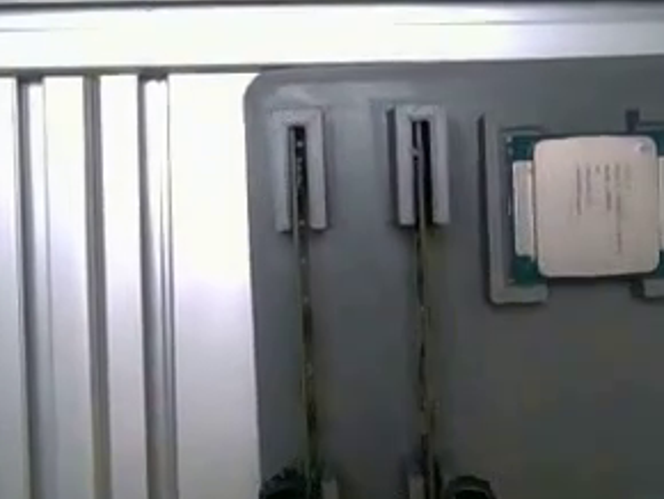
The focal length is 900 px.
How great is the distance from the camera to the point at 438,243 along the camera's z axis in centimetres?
28.2

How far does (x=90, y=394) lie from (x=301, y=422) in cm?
7.0

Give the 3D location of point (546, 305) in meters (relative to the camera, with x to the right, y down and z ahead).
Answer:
(0.067, 0.018, 0.286)

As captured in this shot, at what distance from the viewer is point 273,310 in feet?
0.93

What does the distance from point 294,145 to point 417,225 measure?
0.138 feet

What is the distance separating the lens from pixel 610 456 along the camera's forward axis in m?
0.29

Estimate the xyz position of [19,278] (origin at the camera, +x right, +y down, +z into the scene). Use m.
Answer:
(-0.102, 0.009, 0.290)

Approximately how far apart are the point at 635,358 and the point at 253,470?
0.417 ft

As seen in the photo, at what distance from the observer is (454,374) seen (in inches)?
11.24

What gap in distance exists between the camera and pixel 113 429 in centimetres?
29.3

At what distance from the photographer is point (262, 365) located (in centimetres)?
28.6

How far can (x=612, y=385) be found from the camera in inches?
11.33

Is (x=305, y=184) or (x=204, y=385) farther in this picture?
(x=204, y=385)

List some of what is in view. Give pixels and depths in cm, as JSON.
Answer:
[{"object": "square silver processor", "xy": [594, 204], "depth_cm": 27.1}, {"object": "grey parts tray", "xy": [575, 440], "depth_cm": 28.8}, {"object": "slatted metal counter", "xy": [28, 257], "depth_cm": 29.1}]

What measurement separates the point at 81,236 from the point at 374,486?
0.12 meters

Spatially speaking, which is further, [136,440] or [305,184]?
[136,440]

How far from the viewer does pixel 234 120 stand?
0.943 ft
